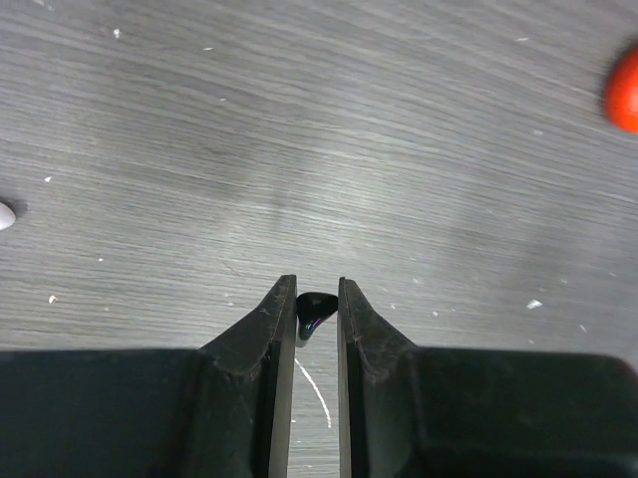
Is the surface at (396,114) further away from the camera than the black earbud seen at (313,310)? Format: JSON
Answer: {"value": true}
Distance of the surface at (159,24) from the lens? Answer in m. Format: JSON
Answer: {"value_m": 0.163}
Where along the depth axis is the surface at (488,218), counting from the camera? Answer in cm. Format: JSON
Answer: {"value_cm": 24.6}
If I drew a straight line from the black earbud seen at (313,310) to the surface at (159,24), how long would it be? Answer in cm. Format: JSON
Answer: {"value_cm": 13.5}
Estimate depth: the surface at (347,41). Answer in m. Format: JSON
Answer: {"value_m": 0.183}
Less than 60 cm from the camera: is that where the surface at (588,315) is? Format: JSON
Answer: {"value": true}
